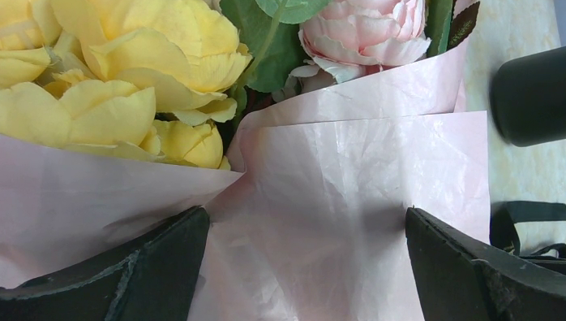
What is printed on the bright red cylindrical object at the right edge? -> The cylindrical object is black, not red, and no print is visible
How far apart, point to point, are the spot at 48,106 and the pink paper at 343,180? -> Best guess: 9.6cm.
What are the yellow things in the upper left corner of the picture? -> Flowers
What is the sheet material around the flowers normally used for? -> Wrapping bouquets or gifts
the depth at the spot at 336,248? -> Looks like 14.1cm.
Depth reading at the pink paper at 343,180? -> Around 13.4cm.
Say the depth of the spot at 356,258. -> I'd estimate 14.0cm.
